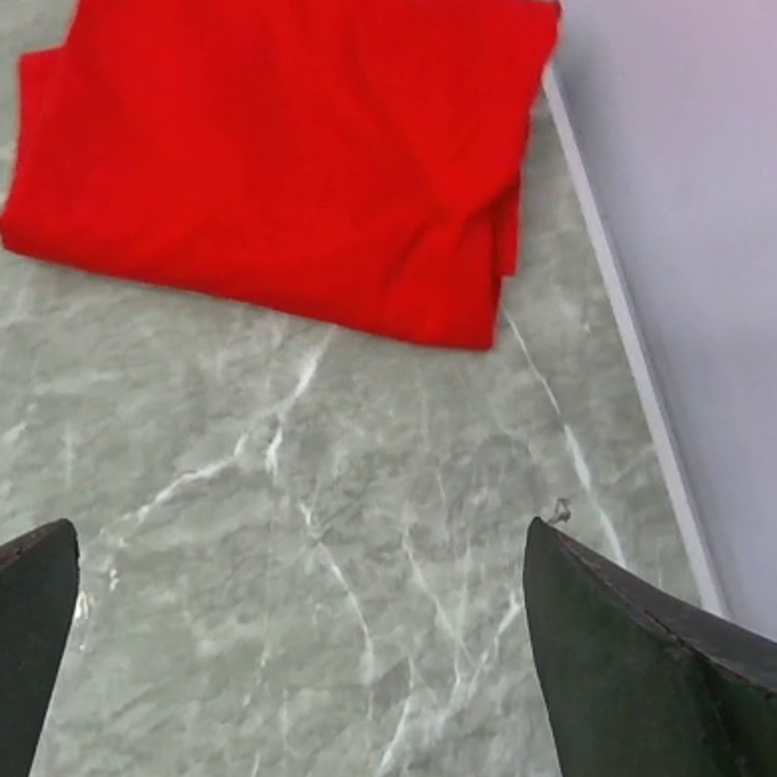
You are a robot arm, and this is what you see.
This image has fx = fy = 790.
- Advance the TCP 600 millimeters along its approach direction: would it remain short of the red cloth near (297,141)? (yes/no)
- No
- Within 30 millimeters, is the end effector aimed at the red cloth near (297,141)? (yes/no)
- No
